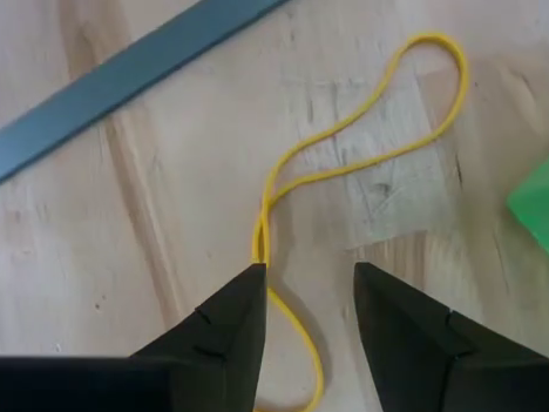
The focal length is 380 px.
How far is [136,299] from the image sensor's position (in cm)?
12.6

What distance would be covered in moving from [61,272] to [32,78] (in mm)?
67

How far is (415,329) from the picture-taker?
7.0cm

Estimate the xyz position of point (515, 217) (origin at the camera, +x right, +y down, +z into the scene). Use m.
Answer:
(0.078, 0.004, 0.121)

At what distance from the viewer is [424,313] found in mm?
73

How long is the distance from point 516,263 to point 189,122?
4.58 inches

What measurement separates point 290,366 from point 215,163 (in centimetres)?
7.1

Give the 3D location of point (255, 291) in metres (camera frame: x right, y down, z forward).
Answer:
(-0.004, 0.019, 0.085)

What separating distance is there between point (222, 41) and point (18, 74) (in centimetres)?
7.1

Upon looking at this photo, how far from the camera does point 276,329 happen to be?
123 millimetres

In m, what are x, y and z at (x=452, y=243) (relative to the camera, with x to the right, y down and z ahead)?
(0.058, 0.012, 0.122)

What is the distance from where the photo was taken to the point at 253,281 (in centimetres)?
9.1

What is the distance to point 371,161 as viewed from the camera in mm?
122

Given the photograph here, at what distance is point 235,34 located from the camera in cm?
12.6

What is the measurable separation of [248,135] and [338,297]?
0.061 metres

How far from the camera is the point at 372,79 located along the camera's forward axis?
12.4cm

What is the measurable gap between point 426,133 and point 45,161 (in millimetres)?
128

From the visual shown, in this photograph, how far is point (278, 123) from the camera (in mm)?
125
